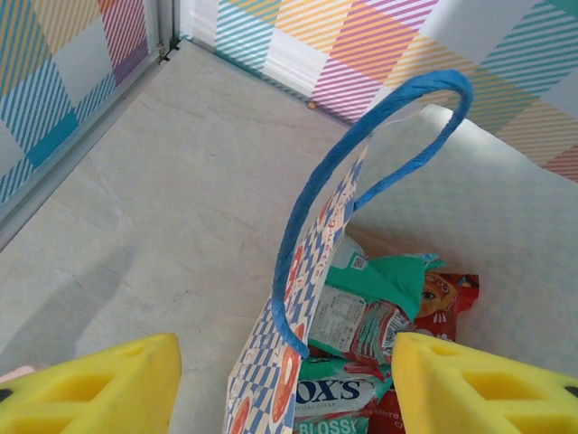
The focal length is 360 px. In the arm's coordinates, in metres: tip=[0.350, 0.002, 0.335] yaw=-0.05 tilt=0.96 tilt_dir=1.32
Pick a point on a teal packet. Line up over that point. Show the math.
Teal packet: pixel (361, 307)
Spot straight below the gripper: (199, 390)
Error right in the picture: about 0.119 m
Error up in the picture: about 0.059 m
Picture right, in the arm's axes = (cos(yaw), sin(yaw)) = (cos(-0.05), sin(-0.05)) = (0.999, -0.050)
Picture up, in the arm's axes = (-sin(yaw), cos(yaw)) = (0.050, 0.999)
Move = error right * picture right + error up * picture up = 0.119 * (0.999, -0.050) + 0.059 * (0.050, 0.999) = (0.122, 0.053) m
Target = tip + move = (0.350, 0.002) + (0.122, 0.053) = (0.472, 0.055) m
Length of the move = sqrt(0.122^2 + 0.053^2) = 0.133 m
Already lined up (within 0.02 m)? 0.133 >= 0.02, so no
